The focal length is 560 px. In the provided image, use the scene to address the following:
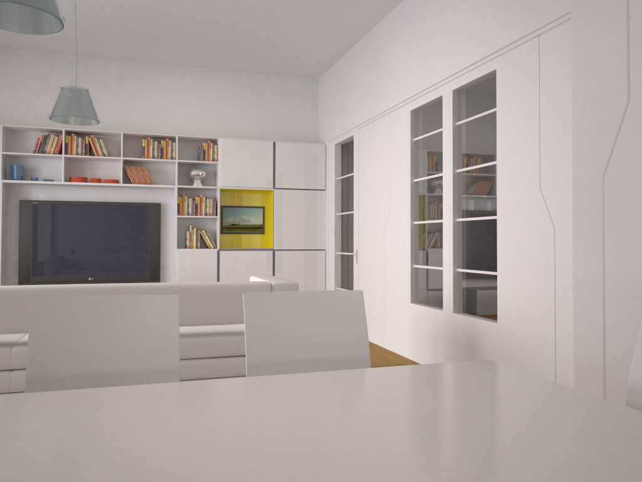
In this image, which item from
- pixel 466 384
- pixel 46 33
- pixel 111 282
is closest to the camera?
pixel 466 384

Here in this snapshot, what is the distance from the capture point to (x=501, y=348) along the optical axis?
12.9 ft

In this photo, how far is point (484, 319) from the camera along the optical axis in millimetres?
4218

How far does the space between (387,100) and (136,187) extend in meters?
3.47

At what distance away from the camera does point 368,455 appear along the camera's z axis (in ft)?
3.38

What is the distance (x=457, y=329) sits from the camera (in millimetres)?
4491

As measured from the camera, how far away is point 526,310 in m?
3.69

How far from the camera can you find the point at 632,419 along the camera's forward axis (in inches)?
48.9

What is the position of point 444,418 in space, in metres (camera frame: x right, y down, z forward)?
(0.28, 0.42, 1.25)

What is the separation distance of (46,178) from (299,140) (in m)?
3.38

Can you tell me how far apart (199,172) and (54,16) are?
14.1 ft

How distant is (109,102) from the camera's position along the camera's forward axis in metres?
7.27

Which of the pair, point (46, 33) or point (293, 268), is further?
point (293, 268)

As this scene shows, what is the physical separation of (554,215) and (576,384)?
102 cm

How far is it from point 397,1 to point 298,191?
2931mm

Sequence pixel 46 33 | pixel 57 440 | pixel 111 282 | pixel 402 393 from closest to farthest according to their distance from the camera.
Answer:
pixel 57 440 < pixel 402 393 < pixel 46 33 < pixel 111 282

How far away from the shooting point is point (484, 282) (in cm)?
422

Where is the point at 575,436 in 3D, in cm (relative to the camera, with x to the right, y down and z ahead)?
(52, 42, 113)

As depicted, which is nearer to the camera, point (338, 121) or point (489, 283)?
point (489, 283)

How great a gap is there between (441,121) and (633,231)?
7.92 ft

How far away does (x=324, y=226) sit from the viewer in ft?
25.4

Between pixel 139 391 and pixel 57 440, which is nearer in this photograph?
pixel 57 440

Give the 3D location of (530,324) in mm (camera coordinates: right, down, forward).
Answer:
(1378, 626, 3652)
